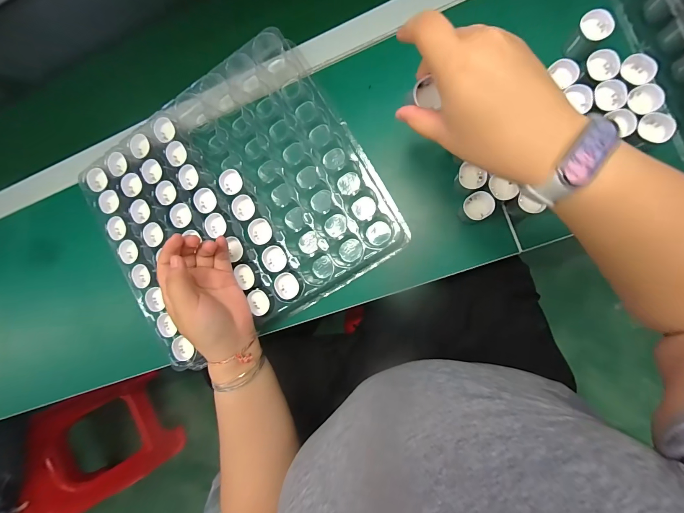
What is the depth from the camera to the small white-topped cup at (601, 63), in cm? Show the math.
Edges: (585, 65), (620, 65)
True size across the view ≈ 3.5 cm
Size in the image = 620 − 585 = 35 px
Focal length ≈ 310 px
Distance = focal length × true size ÷ size in the image = 310 × 3.5 ÷ 35 = 31.0 cm
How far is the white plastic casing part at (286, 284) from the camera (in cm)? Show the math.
Edges: (286, 272), (286, 300)
True size across the view ≈ 3.3 cm
Size in the image = 300 − 272 = 28 px
Distance = focal length × true size ÷ size in the image = 310 × 3.3 ÷ 28 = 36.5 cm
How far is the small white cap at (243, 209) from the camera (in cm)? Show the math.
Edges: (243, 194), (243, 221)
True size across the view ≈ 3.3 cm
Size in the image = 221 − 194 = 27 px
Distance = focal length × true size ÷ size in the image = 310 × 3.3 ÷ 27 = 37.9 cm
